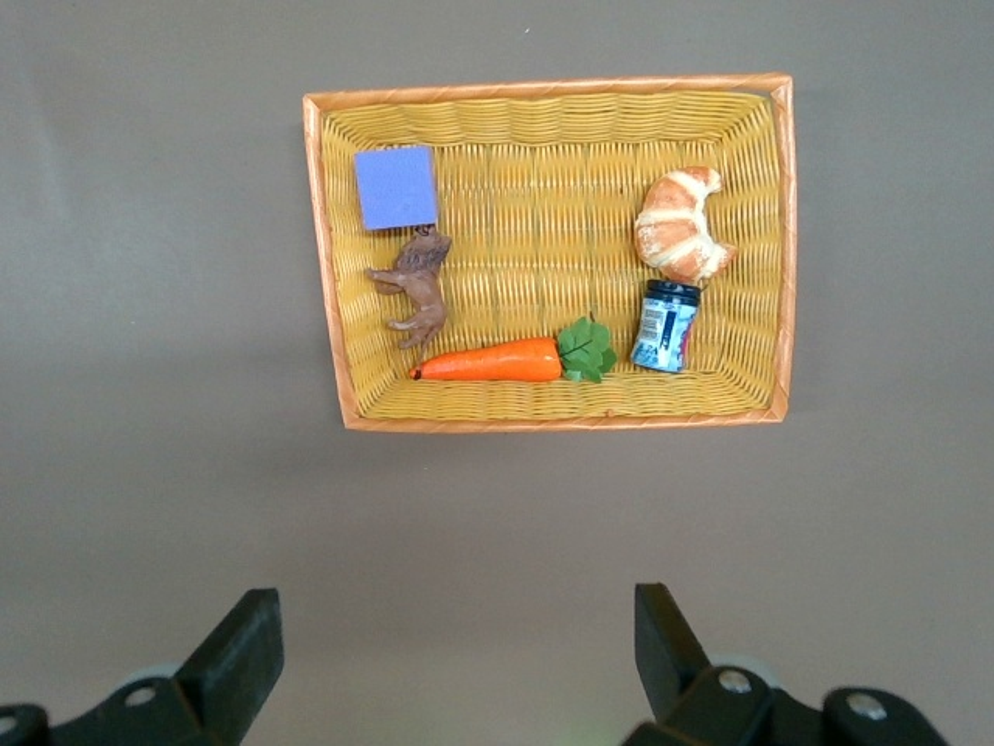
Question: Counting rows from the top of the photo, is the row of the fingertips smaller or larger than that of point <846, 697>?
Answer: smaller

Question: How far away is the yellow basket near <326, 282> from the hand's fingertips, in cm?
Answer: 39.0

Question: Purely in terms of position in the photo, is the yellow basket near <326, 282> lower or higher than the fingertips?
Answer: higher

